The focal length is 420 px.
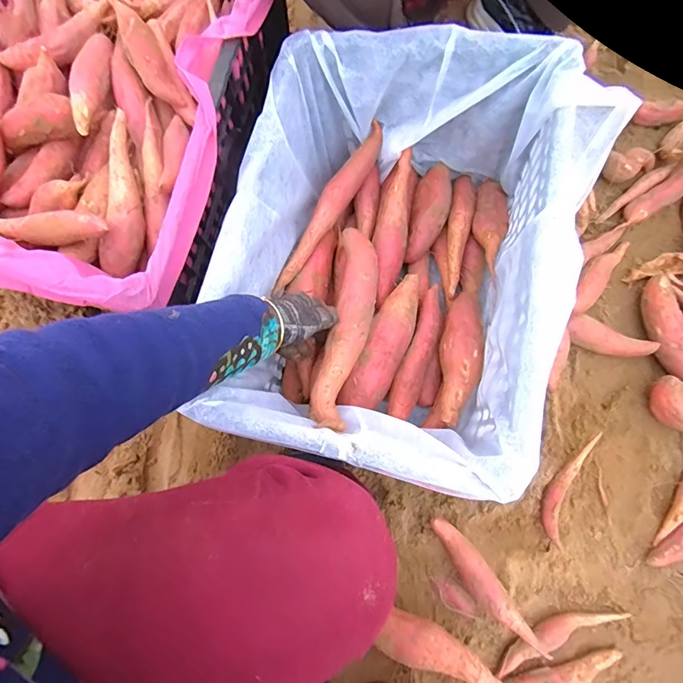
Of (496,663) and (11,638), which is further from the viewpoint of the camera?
(496,663)

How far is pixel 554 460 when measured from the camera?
63.1cm

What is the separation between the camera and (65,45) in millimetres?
495

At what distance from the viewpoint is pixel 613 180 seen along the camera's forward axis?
71.3cm

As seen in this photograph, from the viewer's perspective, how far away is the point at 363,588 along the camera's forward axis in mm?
259

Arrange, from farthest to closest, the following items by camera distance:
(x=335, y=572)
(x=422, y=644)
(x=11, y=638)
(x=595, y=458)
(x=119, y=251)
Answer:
1. (x=595, y=458)
2. (x=422, y=644)
3. (x=119, y=251)
4. (x=11, y=638)
5. (x=335, y=572)

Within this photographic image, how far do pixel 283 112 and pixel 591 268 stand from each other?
20.54 inches

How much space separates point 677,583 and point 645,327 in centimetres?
38.3

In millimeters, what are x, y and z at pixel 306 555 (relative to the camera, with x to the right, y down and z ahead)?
(-21, 130, 256)

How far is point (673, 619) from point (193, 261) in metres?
0.850

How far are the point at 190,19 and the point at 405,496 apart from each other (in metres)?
0.696

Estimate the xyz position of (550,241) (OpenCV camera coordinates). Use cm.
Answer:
(20.6, -9.8, 41.4)

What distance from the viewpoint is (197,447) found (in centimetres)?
65.1

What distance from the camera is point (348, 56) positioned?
53.0 centimetres

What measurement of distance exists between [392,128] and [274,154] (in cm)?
22.0

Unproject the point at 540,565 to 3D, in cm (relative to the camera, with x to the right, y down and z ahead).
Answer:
(29.0, 32.6, 61.3)

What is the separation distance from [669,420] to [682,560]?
0.201 m

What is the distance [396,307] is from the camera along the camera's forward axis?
1.882 ft

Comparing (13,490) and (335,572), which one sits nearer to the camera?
(13,490)

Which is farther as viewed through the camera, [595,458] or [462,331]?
[595,458]

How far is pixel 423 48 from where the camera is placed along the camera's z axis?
19.77 inches

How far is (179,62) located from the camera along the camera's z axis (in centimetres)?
44.4

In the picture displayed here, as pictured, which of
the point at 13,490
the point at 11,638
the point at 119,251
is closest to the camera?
the point at 13,490
